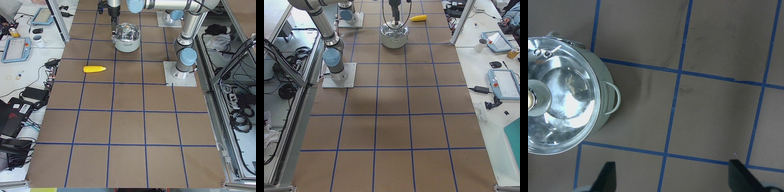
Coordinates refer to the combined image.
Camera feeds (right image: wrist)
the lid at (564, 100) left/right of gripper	left
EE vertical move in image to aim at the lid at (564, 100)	up
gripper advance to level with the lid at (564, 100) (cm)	29
